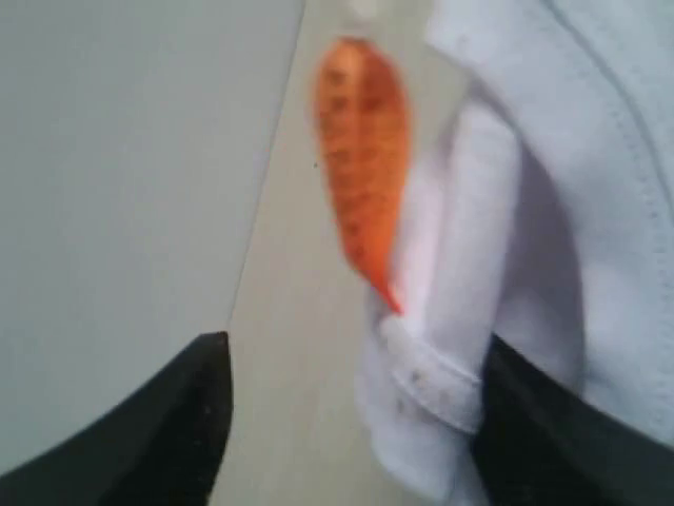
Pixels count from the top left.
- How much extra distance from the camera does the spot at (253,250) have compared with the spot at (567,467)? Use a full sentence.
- Seen from the camera, the spot at (253,250) lies further off than the spot at (567,467) by about 11.6 inches.
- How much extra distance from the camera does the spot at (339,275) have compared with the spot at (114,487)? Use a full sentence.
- Seen from the camera, the spot at (339,275) lies further off than the spot at (114,487) by about 8.6 inches.
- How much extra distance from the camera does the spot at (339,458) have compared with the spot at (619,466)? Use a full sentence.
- Seen from the camera, the spot at (339,458) lies further off than the spot at (619,466) by about 8.6 inches.
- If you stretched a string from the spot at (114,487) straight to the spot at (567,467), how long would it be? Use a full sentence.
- The distance of the spot at (114,487) from the spot at (567,467) is about 2.2 inches.
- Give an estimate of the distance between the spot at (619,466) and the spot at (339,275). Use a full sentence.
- Measured point to point, the spot at (619,466) and the spot at (339,275) are 8.7 inches apart.
